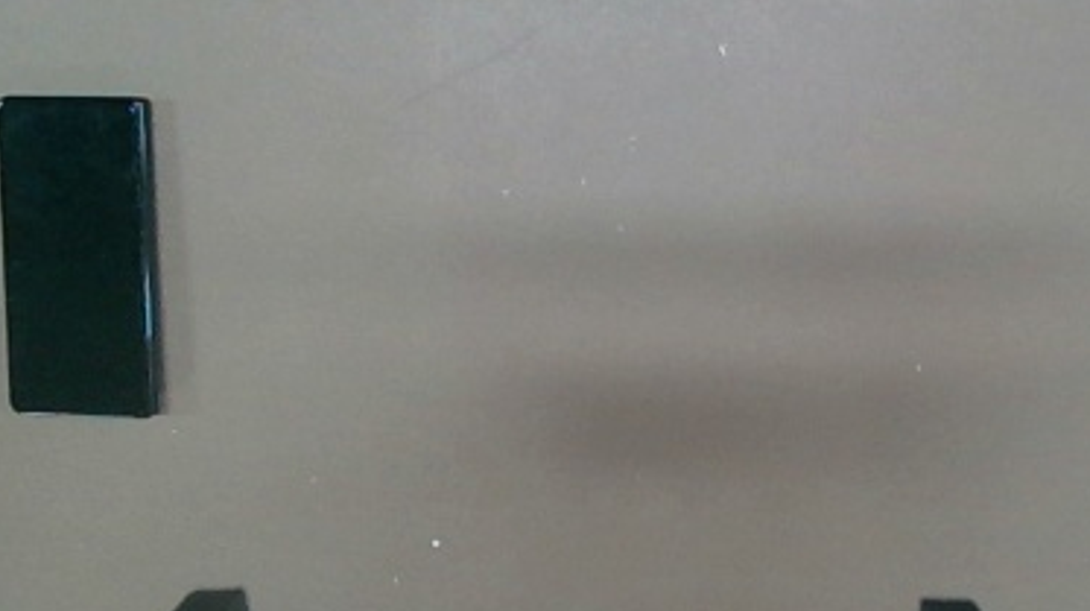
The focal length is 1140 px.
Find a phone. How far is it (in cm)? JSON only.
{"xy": [74, 150], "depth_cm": 53.5}
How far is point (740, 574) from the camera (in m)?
0.567
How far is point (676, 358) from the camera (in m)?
0.552
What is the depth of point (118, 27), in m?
0.534
